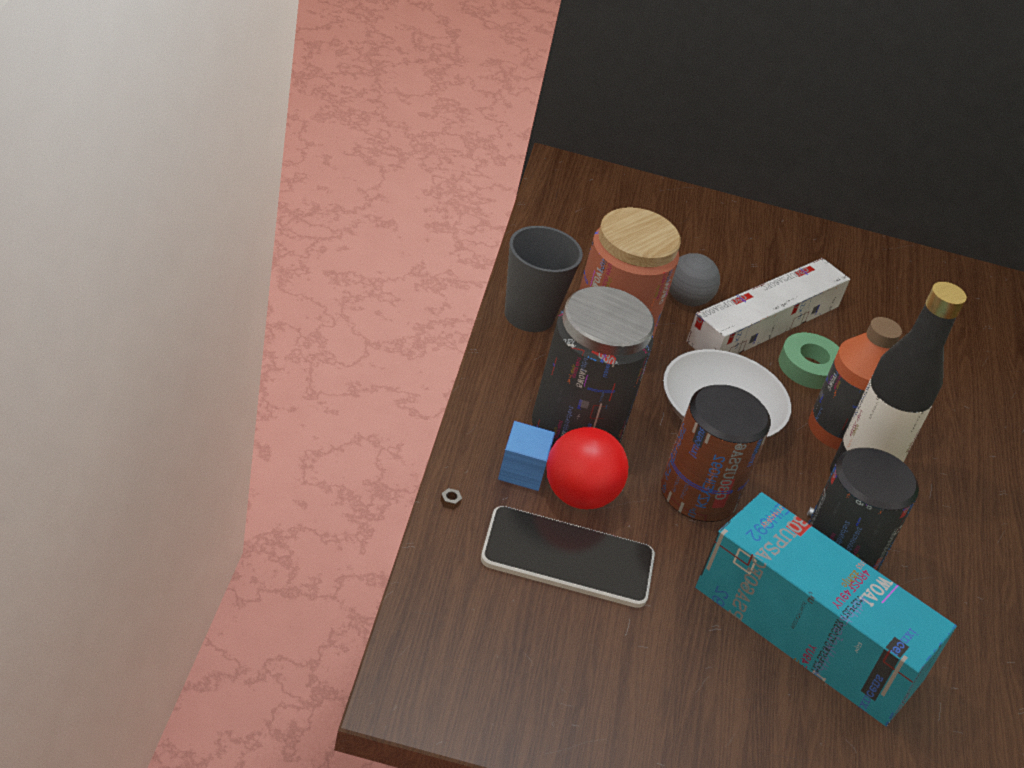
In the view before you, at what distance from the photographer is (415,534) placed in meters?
1.293

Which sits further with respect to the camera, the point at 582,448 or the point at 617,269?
the point at 617,269

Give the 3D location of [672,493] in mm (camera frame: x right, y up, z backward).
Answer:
(146, -99, -1364)

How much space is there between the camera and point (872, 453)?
1314 millimetres

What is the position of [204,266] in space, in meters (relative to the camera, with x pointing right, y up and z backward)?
(-0.334, 0.128, -1.631)

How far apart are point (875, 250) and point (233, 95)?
2.470 ft

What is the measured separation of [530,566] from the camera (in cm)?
128.0

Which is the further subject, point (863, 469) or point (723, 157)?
point (723, 157)

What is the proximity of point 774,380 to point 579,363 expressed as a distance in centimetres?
26.4

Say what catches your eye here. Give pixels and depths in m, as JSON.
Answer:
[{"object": "bottle", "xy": [905, 380], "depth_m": 1.340}, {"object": "box", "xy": [824, 607], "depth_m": 1.219}]

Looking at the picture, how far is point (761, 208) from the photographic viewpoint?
1.774 meters

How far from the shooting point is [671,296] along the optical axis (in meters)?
1.613

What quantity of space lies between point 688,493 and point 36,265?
1.943 feet

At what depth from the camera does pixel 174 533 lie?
72.42 inches

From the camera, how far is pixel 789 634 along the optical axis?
1.258 meters

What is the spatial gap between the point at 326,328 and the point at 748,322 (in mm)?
1408

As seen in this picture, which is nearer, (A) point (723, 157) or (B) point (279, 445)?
(A) point (723, 157)

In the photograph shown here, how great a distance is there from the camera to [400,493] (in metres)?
2.538
